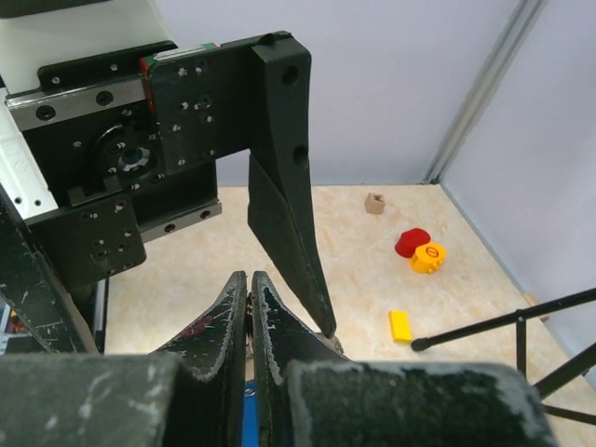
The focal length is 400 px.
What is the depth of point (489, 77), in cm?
77.8
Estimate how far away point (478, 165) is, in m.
0.843
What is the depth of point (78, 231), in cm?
16.8
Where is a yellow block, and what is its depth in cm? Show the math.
Pixel: (397, 316)
Edge pixels: (397, 310), (402, 341)
Size in the image = sqrt((402 - 397)**2 + (341 - 310)**2) = 31 px
True size ~ 4.9 cm
Distance from the camera = focal length * true size / size in the image = 400 * 4.9 / 31 = 63.2 cm
